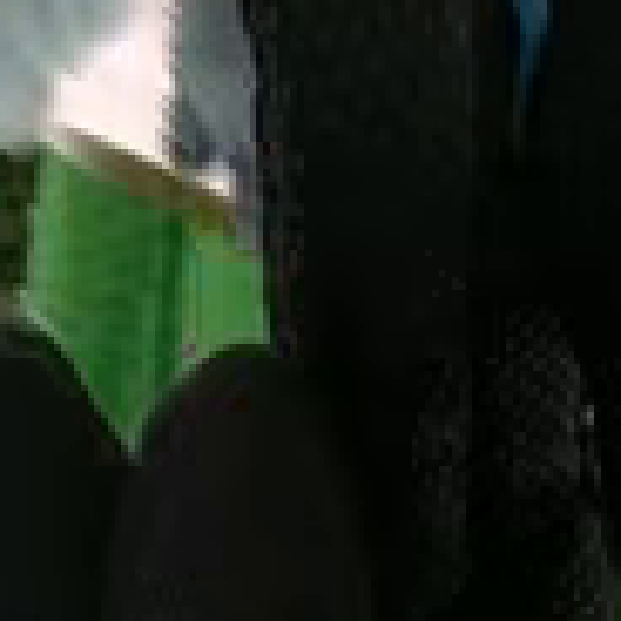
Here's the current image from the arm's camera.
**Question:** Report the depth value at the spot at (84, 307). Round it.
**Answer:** By my estimate, the spot at (84, 307) is 1.3 meters from the camera.

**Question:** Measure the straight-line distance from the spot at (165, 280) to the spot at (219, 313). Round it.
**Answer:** Between the spot at (165, 280) and the spot at (219, 313), the distance is 0.1 meters.

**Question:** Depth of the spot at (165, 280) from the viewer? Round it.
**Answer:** The estimated depth of the spot at (165, 280) from the camera is 1.3 meters.

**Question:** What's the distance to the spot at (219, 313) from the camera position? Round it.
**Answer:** The camera sees the spot at (219, 313) at a depth of 1.3 meters.

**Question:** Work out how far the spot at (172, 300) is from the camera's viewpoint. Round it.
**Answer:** The distance between the lens and the spot at (172, 300) is 1.3 meters.

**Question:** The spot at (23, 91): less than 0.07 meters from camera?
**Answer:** no

